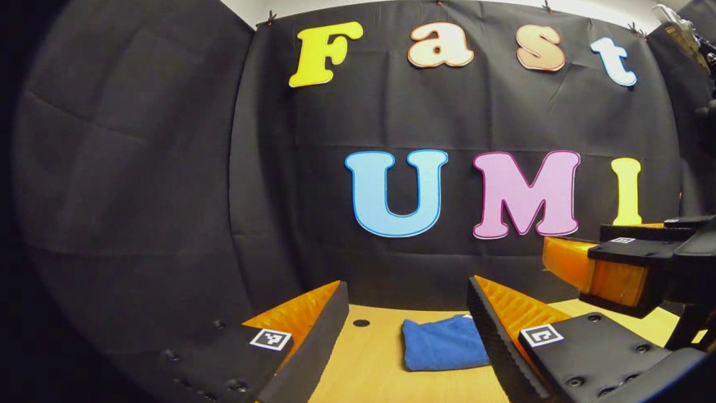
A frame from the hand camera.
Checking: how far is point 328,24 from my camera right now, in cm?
87.8 centimeters
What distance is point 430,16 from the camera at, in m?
0.761 meters
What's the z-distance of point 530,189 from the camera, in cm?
71.8 centimeters
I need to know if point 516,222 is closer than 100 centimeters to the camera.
yes
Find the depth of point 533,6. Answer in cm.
62.7 centimeters
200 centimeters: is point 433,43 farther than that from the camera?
no
